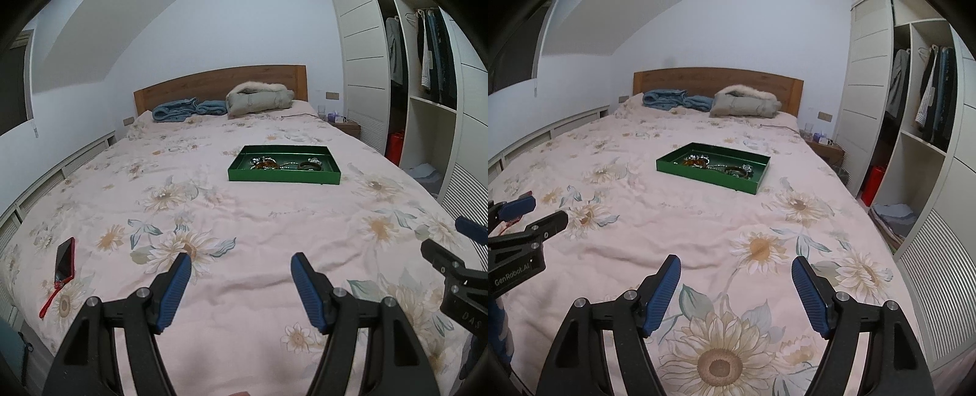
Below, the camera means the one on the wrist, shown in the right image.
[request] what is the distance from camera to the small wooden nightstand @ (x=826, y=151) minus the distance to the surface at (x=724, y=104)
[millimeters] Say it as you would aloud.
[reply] Two hundred forty-three millimetres.
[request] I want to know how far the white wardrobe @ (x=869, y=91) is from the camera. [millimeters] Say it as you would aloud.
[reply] One thousand seventy-eight millimetres.
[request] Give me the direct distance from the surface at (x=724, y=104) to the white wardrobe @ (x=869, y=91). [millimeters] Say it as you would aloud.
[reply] One thousand two hundred seventy-four millimetres.
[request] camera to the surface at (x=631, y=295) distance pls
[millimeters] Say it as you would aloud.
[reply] Sixty-six millimetres.
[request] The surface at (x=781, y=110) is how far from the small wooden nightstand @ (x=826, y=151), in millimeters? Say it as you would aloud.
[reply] Six hundred twenty-three millimetres.
